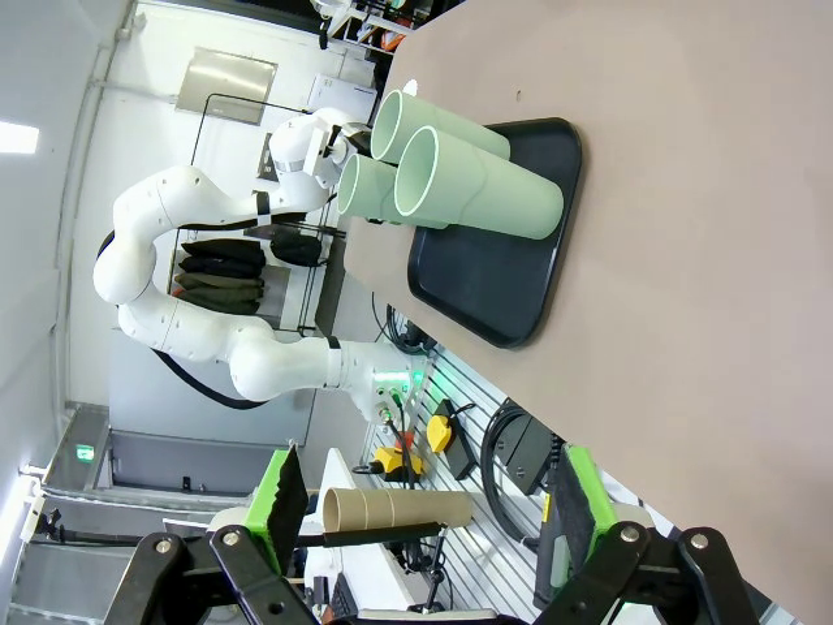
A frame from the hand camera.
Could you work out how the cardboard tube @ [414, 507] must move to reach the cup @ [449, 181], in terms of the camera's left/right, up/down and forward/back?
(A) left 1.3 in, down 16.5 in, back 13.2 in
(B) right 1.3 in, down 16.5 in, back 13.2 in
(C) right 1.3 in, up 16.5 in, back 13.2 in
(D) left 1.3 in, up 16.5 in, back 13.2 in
C
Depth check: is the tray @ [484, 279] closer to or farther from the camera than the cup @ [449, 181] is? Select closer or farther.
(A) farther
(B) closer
A
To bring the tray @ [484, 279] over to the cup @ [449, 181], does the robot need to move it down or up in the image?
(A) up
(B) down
A
